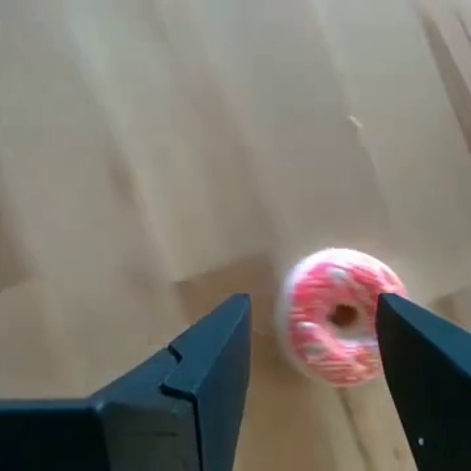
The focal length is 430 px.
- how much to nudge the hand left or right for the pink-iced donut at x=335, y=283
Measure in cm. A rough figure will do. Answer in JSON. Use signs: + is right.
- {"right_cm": 1}
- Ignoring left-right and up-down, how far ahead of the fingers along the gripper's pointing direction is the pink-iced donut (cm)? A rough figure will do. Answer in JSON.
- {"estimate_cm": 4}
